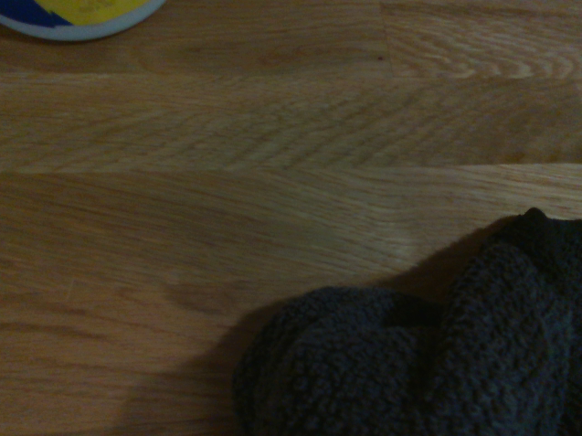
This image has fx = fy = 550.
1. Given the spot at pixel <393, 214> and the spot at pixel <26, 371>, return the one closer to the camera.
spot at pixel <26, 371>
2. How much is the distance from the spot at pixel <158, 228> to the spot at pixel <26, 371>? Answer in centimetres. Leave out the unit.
6.7
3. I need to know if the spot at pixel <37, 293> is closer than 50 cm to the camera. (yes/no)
yes
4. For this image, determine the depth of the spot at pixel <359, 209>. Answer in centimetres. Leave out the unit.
23.3
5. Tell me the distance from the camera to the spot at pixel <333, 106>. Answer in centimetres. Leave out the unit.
25.2
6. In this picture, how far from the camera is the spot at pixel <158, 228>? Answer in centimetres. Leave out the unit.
21.8
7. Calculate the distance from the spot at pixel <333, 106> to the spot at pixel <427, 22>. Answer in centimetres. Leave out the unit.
7.3
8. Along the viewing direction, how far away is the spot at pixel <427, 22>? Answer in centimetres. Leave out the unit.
27.9
